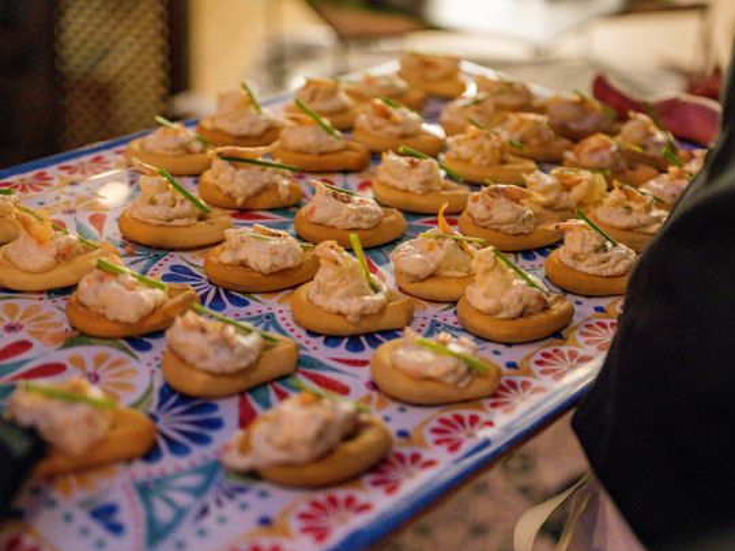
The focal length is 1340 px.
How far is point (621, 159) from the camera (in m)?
0.729
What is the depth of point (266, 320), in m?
0.556
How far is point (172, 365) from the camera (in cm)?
50.1
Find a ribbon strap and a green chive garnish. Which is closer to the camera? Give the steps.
Ribbon strap: pixel (564, 542), depth ≈ 52.9 cm
Green chive garnish: pixel (67, 395), depth ≈ 45.3 cm
Compare the depths: 45.3 < 52.9
Closer to the camera: green chive garnish
